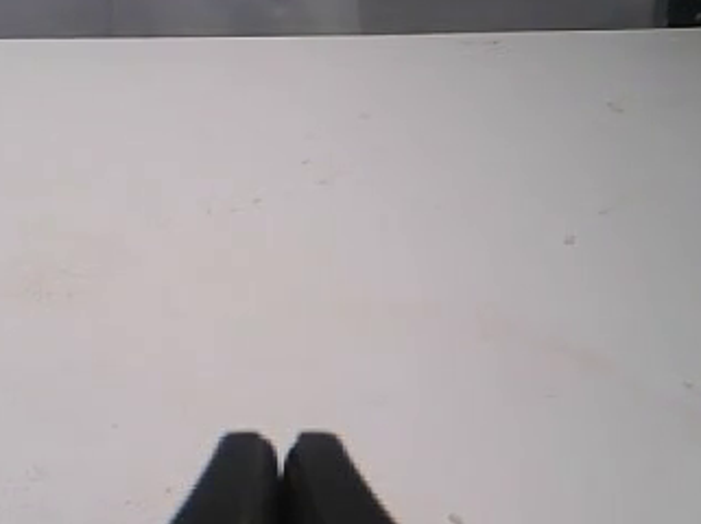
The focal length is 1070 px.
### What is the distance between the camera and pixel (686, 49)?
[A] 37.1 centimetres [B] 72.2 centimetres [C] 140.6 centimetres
[B]

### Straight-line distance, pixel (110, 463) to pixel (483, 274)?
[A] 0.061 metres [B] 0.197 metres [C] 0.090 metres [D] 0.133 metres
[B]

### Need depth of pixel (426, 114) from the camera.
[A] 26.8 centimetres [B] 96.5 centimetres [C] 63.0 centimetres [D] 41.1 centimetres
[C]

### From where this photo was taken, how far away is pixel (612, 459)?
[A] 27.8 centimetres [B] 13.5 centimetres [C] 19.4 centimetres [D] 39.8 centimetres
[D]

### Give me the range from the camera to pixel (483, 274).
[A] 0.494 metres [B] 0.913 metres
[A]

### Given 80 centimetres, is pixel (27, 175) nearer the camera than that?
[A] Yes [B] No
[A]

